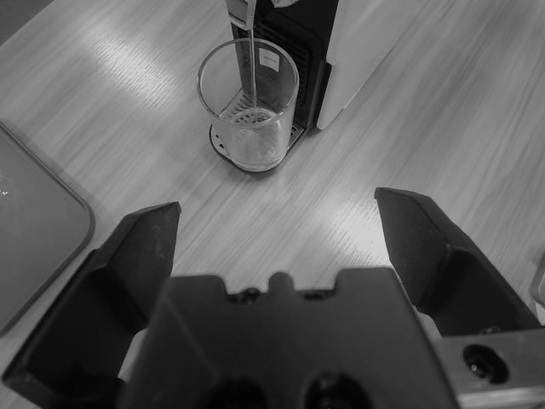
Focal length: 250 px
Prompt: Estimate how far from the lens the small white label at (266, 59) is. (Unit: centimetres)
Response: 19.2

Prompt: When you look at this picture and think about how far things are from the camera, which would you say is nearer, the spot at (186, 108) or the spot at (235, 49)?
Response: spot at (235, 49)

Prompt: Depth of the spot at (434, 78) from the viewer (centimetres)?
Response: 31.1

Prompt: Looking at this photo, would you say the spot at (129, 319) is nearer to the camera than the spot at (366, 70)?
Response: yes

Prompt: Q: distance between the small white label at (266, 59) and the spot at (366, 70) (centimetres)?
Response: 13.9

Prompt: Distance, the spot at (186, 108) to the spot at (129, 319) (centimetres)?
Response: 27.2

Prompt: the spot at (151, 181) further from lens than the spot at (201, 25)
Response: no

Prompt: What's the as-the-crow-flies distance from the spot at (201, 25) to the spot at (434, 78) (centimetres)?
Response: 30.3

